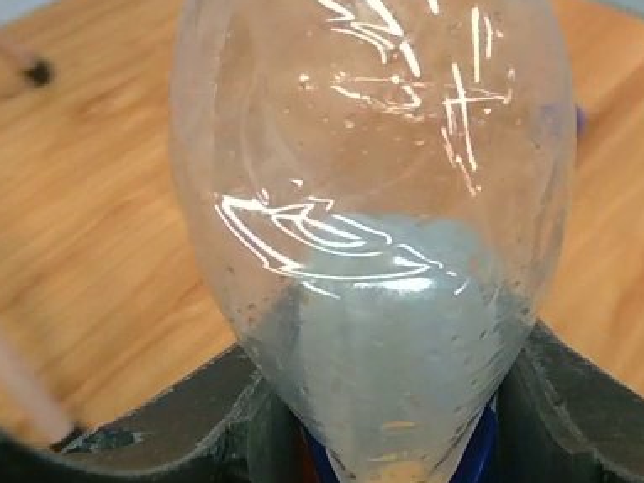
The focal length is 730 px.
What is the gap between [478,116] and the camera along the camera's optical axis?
8.1cm

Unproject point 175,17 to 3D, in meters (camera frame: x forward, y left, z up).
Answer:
(0.626, 0.122, 0.189)

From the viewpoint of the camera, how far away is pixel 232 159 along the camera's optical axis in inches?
3.43

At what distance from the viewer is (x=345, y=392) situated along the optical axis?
8.5 centimetres

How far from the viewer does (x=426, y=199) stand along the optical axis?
0.081 metres

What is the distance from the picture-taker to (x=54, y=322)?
42.6cm

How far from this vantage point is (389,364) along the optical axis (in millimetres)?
83

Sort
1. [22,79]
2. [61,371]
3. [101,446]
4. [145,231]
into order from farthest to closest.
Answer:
[22,79] > [145,231] > [61,371] > [101,446]

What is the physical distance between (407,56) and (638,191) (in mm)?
423

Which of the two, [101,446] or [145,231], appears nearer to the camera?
[101,446]

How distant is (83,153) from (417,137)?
47.3cm

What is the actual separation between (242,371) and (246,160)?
0.098ft

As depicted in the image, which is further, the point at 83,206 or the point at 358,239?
the point at 83,206

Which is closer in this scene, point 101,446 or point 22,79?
point 101,446

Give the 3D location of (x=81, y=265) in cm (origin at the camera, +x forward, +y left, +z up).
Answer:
(45.2, 14.1, -1.3)

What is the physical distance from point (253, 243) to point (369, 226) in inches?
0.57

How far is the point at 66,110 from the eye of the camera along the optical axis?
0.550 metres

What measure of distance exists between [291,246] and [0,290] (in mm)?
404

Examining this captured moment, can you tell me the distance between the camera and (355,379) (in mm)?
84

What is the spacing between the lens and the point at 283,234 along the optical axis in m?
0.084

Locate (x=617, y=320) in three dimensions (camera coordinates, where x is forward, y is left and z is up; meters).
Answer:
(0.392, -0.166, -0.045)

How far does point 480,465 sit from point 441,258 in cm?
3.6

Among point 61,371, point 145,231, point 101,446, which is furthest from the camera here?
point 145,231
